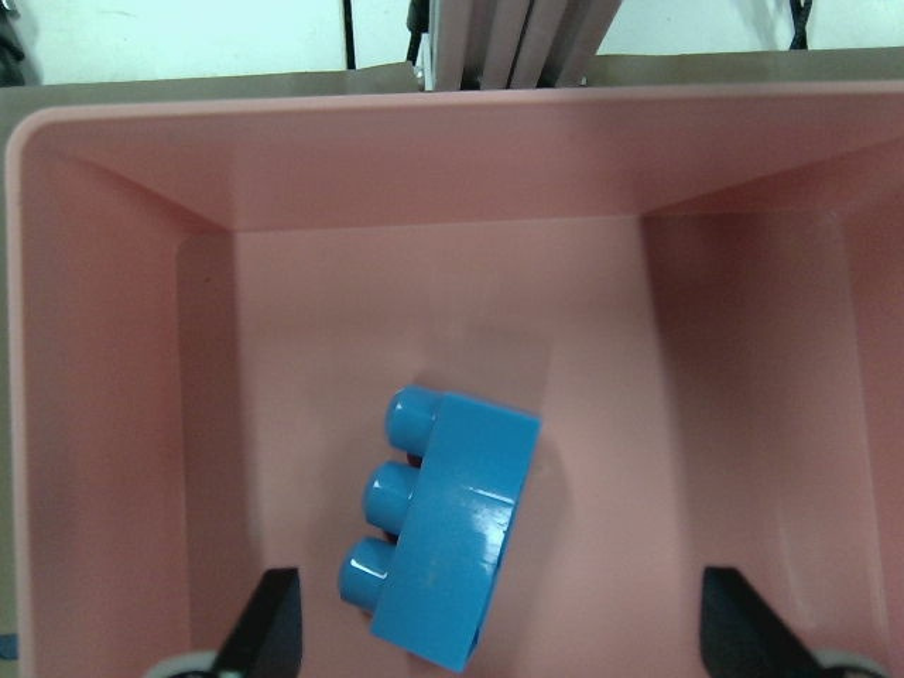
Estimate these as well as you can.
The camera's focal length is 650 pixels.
- camera-to-glossy light blue three-stud brick distance: 9.4 in.
- the glossy light blue three-stud brick estimated length: 3.7 in.
- the glossy light blue three-stud brick - width: 2.2 in.
